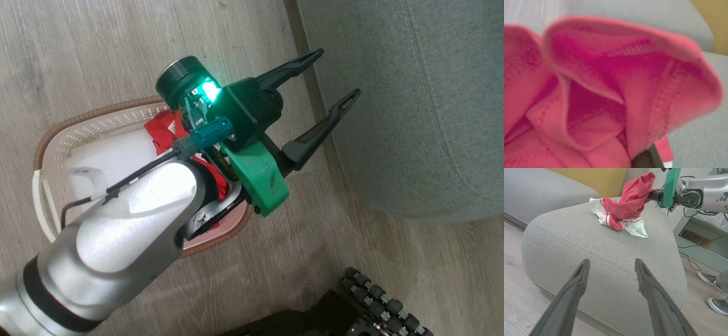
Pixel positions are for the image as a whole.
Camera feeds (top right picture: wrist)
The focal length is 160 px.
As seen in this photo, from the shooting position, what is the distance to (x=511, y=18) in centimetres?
82.1

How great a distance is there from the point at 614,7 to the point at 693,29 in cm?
36.9

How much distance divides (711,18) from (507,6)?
1056mm

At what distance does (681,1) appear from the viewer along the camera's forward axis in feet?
2.57

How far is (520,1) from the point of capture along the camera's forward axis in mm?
923

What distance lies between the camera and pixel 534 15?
88.8cm

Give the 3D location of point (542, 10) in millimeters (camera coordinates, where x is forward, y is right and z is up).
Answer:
(944, -439, 442)

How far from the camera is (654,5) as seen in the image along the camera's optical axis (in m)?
0.65

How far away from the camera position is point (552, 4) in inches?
39.92

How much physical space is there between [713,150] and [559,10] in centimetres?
107.7

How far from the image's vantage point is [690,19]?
0.70 metres

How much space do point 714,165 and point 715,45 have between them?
582mm

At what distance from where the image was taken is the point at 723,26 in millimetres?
646

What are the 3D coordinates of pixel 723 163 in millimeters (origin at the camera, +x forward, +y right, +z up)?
(286, 199, -149)
